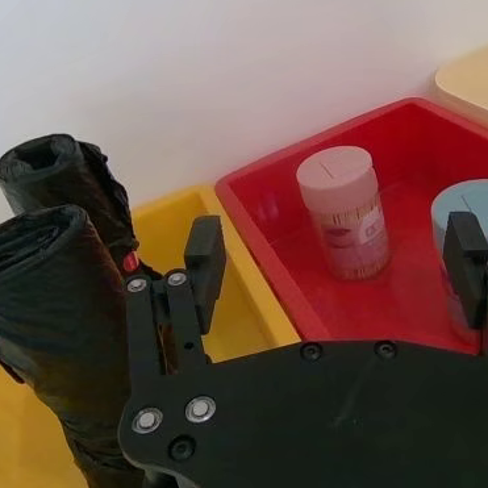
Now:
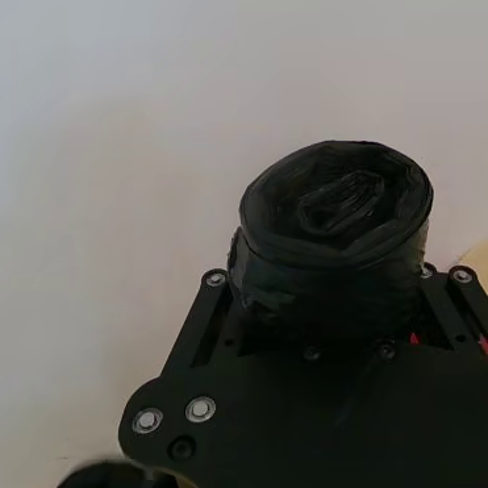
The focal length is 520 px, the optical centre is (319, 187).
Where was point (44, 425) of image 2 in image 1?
hidden
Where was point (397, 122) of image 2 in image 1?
out of view
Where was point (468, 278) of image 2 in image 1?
on the gripper
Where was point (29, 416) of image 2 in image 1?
[16, 139]
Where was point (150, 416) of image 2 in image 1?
on the gripper
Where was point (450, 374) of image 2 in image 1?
on the gripper
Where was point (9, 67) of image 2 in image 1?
out of view
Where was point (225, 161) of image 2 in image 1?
out of view
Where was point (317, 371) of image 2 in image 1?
on the gripper
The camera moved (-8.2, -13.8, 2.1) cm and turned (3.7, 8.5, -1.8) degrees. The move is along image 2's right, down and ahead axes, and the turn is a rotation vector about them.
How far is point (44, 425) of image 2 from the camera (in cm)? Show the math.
Same point in image 1: hidden, so can't triangulate
Depth ≈ 27.8 cm
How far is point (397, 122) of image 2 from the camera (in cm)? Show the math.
Same point in image 1: out of view, so can't triangulate
Depth ≈ 36.5 cm
